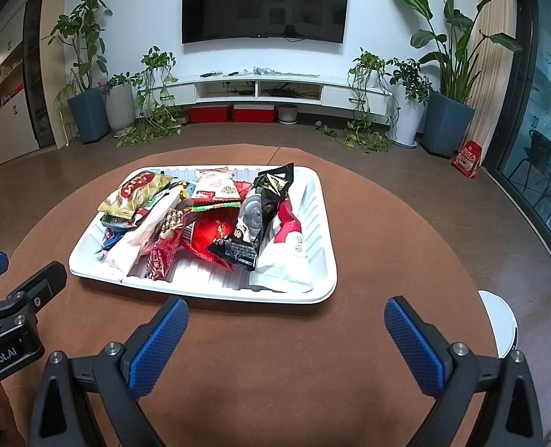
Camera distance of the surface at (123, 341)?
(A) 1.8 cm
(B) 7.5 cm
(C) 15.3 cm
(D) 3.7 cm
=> C
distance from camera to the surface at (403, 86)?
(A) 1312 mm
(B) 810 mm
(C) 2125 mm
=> A
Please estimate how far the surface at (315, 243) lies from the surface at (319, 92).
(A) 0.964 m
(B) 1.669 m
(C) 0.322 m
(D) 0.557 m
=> B
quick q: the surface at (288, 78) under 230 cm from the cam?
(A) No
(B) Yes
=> B
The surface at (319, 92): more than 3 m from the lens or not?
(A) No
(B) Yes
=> A
